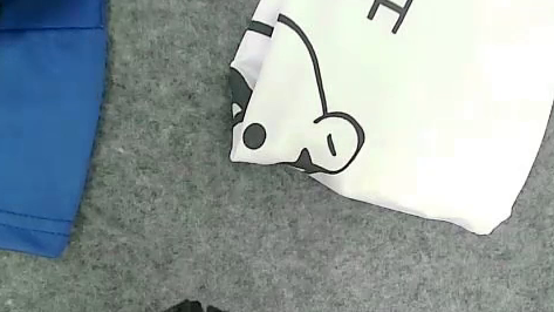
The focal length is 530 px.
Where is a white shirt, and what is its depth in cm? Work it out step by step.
Location: (418, 79)
Edges: (258, 5), (553, 99)
Size in the image = sqrt((553 - 258)^2 + (99 - 5)^2) = 310 px
Physical size: about 14.0 cm
Depth = focal length * physical size / size in the image = 530 * 14.0 / 310 = 23.9 cm
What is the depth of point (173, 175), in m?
0.247
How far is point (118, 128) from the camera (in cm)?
23.9
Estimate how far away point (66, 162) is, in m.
0.230
